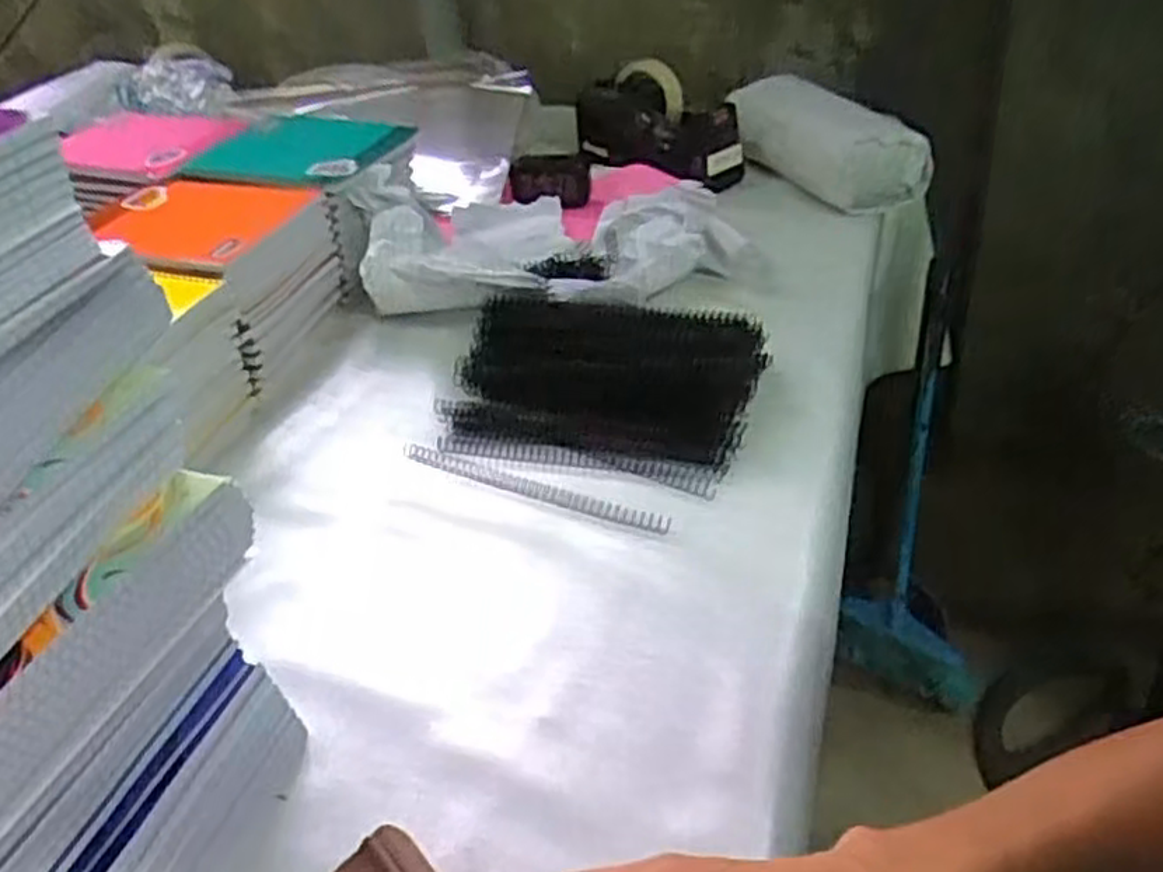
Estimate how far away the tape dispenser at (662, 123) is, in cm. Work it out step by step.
Edge pixels: (576, 102), (742, 144)
True size: about 19.2 cm
Size in the image = sqrt((742 - 576)^2 + (144 - 102)^2) = 171 px
Focal length: about 940 px
Depth = focal length * true size / size in the image = 940 * 19.2 / 171 = 105.5 cm
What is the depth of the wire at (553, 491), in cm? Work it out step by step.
Edge pixels: (404, 451), (669, 529)
True size: about 19.6 cm
Size in the image = sqrt((669 - 404)^2 + (529 - 451)^2) = 276 px
Depth = focal length * true size / size in the image = 940 * 19.6 / 276 = 66.8 cm
